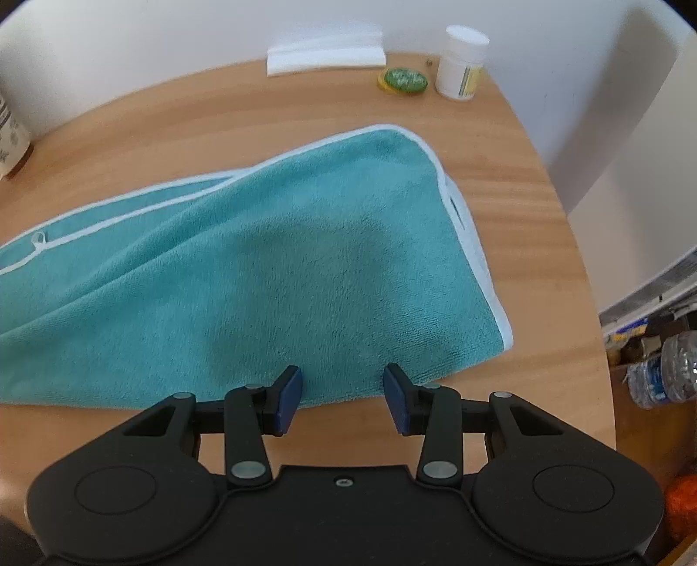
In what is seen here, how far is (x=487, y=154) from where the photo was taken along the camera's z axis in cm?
23.1

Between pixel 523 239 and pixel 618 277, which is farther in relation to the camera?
pixel 618 277

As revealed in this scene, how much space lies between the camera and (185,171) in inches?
8.68

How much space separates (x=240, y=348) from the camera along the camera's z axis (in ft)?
0.516

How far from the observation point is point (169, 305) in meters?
0.175

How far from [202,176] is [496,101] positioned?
0.932 ft

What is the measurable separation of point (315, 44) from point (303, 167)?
0.664ft

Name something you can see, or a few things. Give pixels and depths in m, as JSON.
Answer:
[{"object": "white pill bottle", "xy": [461, 65], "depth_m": 0.214}]

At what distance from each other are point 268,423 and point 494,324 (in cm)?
12.6

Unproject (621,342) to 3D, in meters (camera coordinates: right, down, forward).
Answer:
(0.756, 0.112, 0.676)

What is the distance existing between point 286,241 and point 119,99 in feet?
1.176

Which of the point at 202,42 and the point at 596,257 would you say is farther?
the point at 596,257

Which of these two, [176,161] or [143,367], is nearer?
[143,367]

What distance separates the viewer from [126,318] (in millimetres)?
170

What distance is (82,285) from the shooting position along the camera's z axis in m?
0.177

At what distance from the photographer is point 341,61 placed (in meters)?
0.266

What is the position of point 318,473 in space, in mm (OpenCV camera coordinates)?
(-7, 34, 58)

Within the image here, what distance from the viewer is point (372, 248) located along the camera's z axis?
0.185 metres
